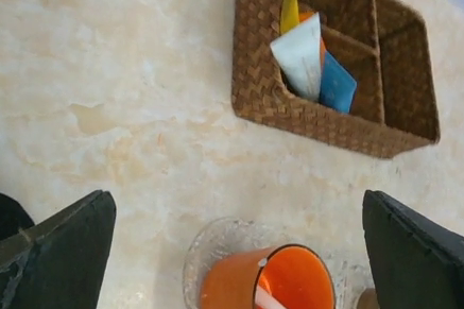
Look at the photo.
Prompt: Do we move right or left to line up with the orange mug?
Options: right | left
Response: right

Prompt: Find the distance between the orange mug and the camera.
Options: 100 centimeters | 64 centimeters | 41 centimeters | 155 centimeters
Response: 41 centimeters

